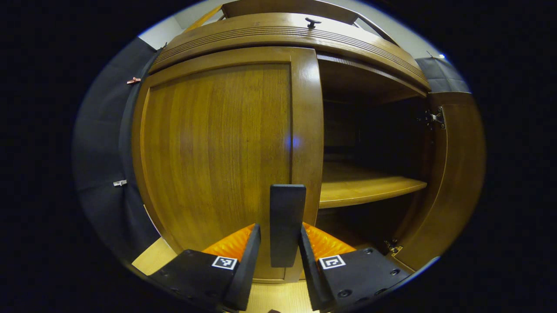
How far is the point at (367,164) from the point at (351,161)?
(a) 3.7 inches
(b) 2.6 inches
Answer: (b)
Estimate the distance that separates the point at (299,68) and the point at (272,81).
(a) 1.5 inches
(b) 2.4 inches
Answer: (a)
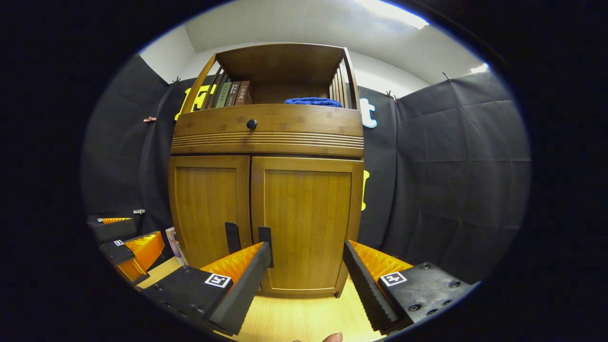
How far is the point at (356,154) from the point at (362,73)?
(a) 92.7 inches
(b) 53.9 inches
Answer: (b)
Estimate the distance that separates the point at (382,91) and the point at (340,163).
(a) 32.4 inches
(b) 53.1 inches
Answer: (b)
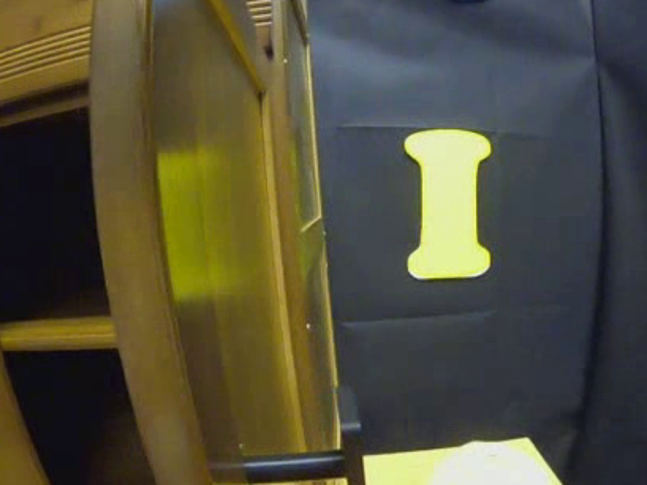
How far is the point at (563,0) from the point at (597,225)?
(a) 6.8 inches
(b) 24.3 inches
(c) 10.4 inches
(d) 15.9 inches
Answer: (b)
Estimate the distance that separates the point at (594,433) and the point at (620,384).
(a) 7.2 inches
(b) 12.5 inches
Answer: (a)
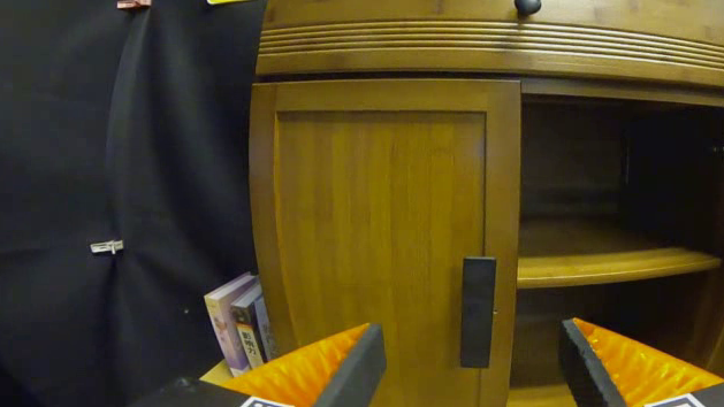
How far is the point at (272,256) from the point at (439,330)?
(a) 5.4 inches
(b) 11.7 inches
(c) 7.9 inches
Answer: (c)
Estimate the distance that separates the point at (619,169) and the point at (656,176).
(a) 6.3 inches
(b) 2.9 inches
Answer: (a)
